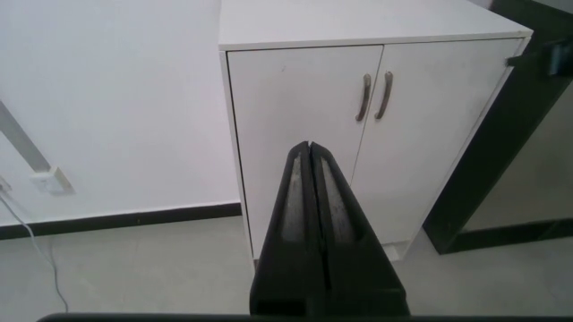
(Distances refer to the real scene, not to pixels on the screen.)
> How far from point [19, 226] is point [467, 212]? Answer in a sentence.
I'd say 1641 mm.
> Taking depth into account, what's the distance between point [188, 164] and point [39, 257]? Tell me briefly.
704 mm
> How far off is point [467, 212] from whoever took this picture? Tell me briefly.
Looks like 952 mm.
